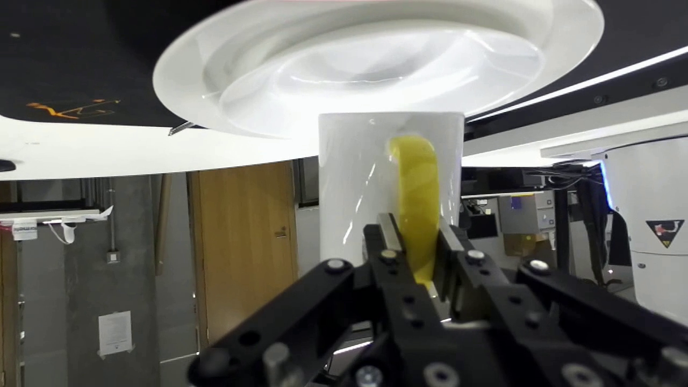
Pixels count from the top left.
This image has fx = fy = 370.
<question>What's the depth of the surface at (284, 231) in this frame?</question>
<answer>roughly 3.993 m</answer>
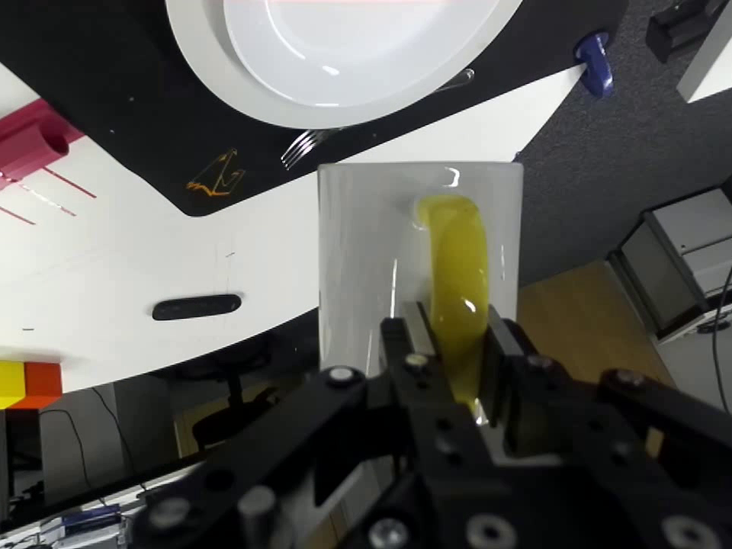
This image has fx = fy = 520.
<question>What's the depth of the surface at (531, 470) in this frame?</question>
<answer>roughly 0.092 m</answer>
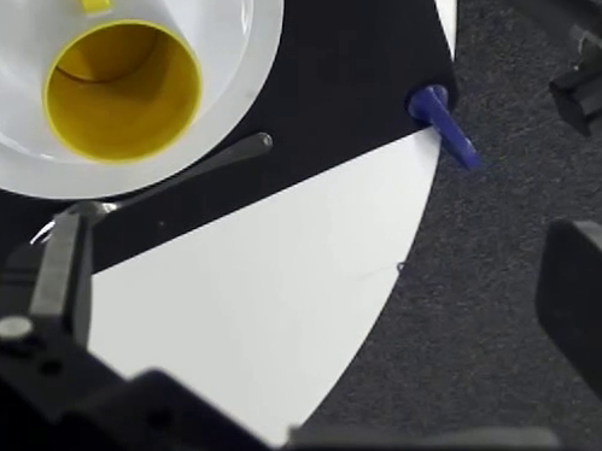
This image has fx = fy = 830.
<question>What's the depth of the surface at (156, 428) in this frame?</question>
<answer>roughly 0.091 m</answer>
